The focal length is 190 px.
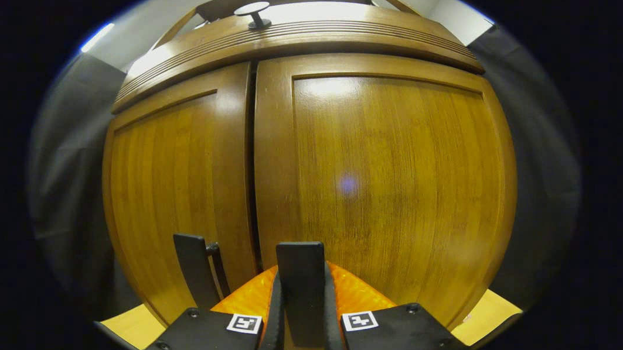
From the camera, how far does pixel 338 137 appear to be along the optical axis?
0.147 metres

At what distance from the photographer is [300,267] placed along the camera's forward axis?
108 millimetres

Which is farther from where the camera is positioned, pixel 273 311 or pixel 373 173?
pixel 373 173

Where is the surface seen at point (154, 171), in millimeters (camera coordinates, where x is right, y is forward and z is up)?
(-178, 160, 7)

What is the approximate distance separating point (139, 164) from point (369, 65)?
28.8 centimetres

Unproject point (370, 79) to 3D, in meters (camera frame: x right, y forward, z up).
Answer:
(0.055, 0.147, 0.101)

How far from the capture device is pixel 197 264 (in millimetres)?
113

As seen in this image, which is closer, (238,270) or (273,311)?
(273,311)

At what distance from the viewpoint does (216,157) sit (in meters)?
0.154

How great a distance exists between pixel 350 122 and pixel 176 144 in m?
0.174

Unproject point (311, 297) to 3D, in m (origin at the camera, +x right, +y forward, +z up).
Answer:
(0.002, 0.102, -0.094)

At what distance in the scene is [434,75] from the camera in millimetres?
140

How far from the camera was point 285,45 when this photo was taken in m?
0.150

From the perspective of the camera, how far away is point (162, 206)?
0.513ft

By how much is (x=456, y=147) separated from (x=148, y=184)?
33.2 centimetres

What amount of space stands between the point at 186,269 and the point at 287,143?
0.151 m

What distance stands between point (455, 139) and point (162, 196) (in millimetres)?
308

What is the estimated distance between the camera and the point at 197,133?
157 millimetres

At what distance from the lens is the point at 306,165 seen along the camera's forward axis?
0.485 feet

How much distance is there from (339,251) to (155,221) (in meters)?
0.207
